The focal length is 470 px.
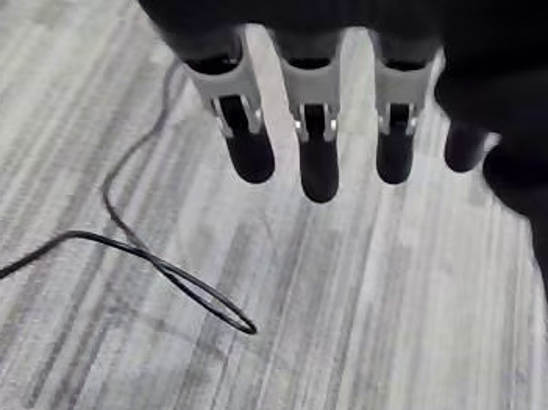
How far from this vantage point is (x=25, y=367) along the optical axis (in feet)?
1.915

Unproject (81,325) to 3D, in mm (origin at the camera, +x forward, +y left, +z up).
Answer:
(609, 223, -147)

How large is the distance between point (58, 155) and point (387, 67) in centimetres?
61.9

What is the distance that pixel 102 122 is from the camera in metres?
0.703

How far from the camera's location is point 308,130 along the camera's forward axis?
0.171 m

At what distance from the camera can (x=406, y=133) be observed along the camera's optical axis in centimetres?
16.0

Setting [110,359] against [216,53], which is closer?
[216,53]

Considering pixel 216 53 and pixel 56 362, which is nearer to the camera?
pixel 216 53

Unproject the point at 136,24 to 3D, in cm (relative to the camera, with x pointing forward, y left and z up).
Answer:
(79.9, 19.4, 26.3)

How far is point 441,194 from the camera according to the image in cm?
71.1

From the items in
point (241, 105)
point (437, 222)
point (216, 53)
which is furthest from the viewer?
point (437, 222)

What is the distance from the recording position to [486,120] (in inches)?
2.67

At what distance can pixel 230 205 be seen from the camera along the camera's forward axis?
0.694 metres

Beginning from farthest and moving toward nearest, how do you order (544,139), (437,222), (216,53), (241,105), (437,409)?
1. (437,222)
2. (437,409)
3. (241,105)
4. (216,53)
5. (544,139)

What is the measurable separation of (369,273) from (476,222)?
198 millimetres

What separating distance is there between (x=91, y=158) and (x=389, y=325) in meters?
0.441

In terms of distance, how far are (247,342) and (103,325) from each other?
170 mm

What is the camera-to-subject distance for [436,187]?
2.348 ft

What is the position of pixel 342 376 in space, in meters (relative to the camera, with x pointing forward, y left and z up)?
(0.577, -0.086, -0.219)

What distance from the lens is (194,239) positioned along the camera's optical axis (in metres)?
0.669

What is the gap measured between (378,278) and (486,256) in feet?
0.569

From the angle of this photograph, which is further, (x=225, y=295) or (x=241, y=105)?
(x=225, y=295)

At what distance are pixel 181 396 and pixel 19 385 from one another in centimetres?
17.2
